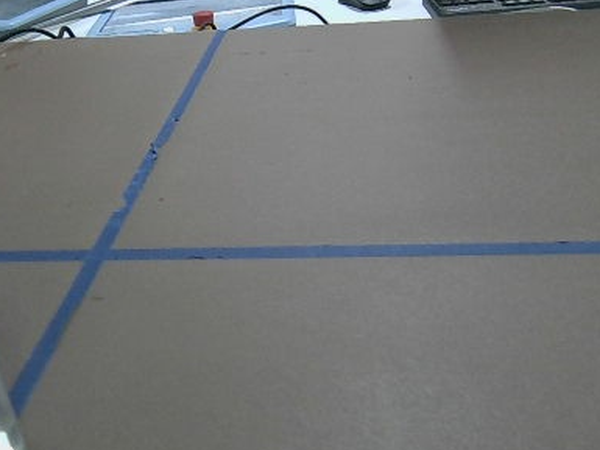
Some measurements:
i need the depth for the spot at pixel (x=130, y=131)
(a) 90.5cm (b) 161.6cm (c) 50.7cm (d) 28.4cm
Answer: (c)
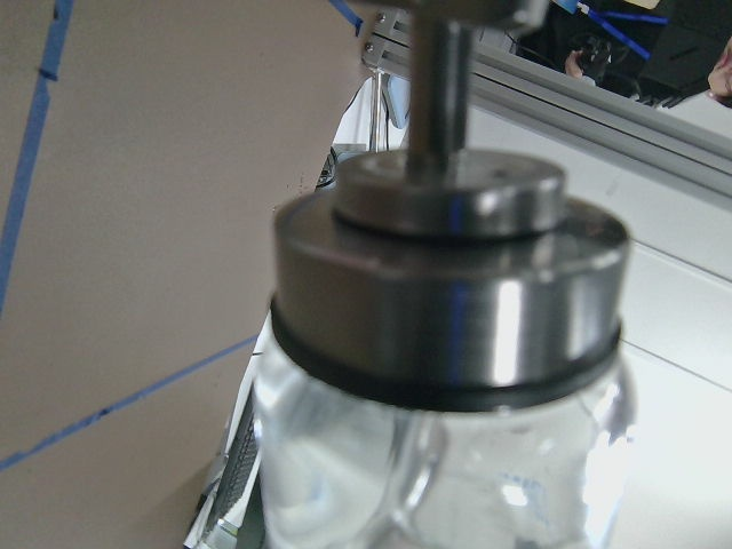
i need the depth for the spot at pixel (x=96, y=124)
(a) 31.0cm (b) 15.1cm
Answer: (a)
